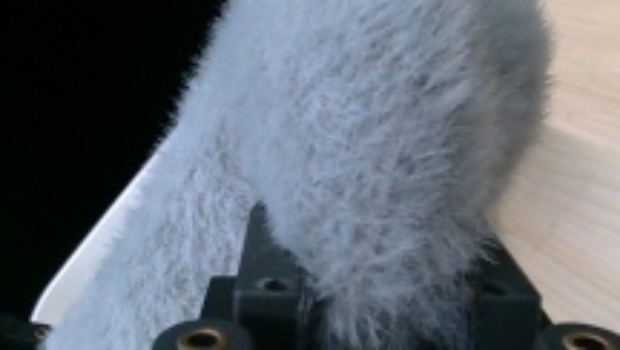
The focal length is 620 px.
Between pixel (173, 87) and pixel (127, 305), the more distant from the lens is pixel (173, 87).
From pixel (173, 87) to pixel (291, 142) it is 98.6 cm.
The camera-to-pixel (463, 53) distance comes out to 8.6 cm.
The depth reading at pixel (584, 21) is 39.9 cm.
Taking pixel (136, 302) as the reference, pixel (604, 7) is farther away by 27.6 cm.
